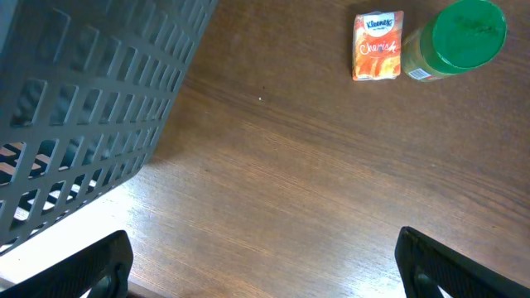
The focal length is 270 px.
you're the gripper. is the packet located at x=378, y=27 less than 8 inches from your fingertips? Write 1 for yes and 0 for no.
0

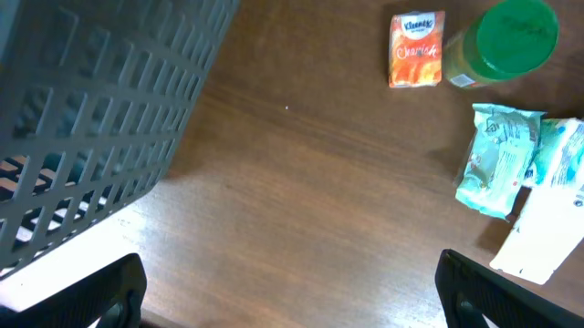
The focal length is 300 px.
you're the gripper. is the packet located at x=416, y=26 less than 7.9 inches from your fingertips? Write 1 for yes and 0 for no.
0

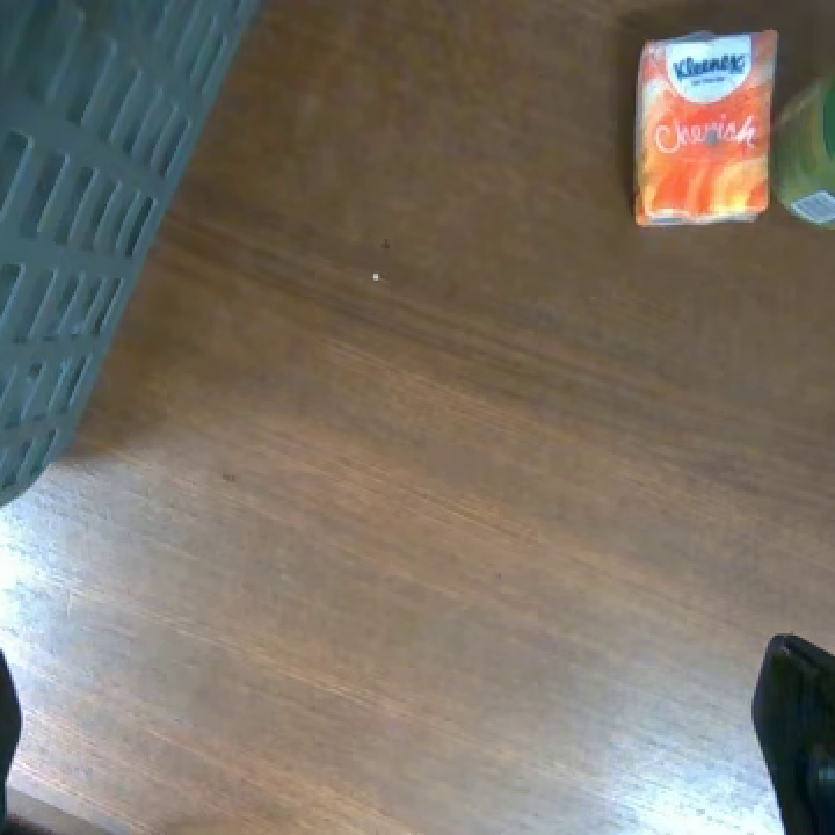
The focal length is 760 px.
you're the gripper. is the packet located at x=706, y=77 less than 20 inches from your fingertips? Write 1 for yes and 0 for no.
1

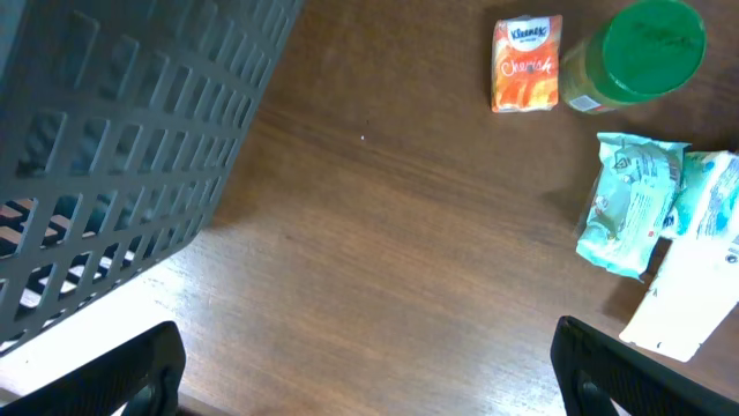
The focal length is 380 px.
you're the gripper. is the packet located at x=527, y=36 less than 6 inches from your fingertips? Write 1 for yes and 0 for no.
0

